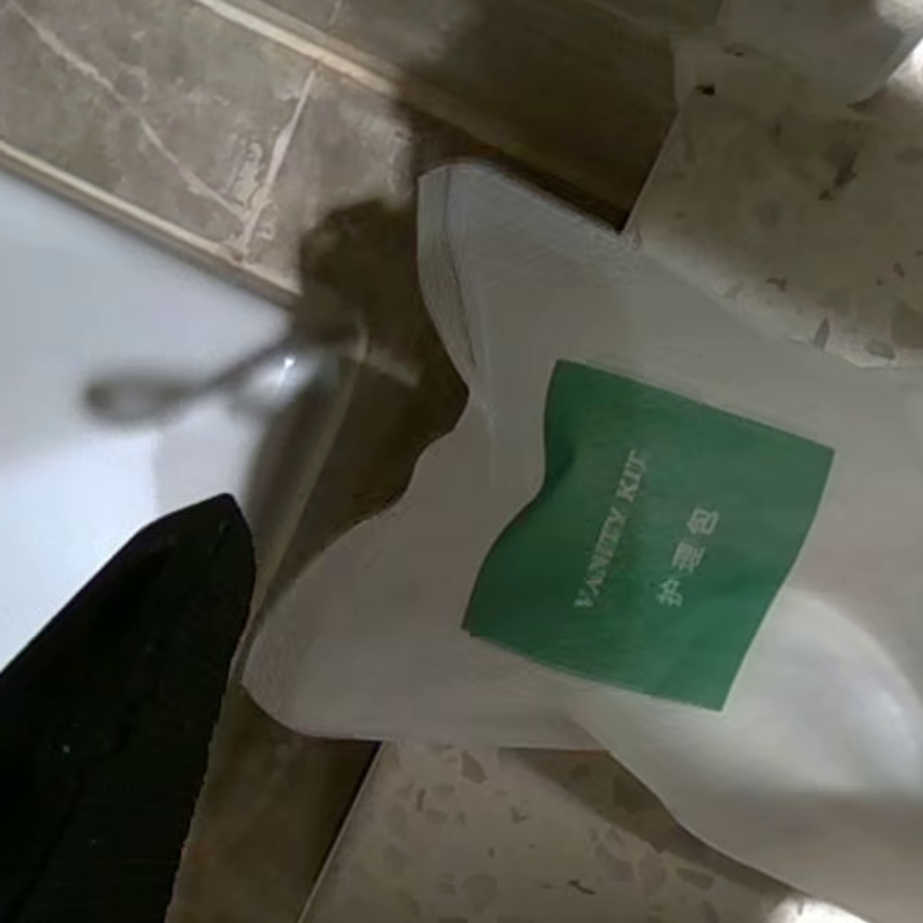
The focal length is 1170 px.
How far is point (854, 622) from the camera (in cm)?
13.2
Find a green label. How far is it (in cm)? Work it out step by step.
Pixel: (613, 581)
Opposite edges: (596, 679), (699, 402)
Span in pixels = sqrt((699 - 596)^2 + (679 - 402)^2) = 296 px
True span: about 3.3 cm
Distance from the camera = focal length * true span / span in pixels = 1170 * 3.3 / 296 = 13.0 cm
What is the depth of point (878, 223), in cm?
13.5
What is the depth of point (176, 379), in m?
0.382
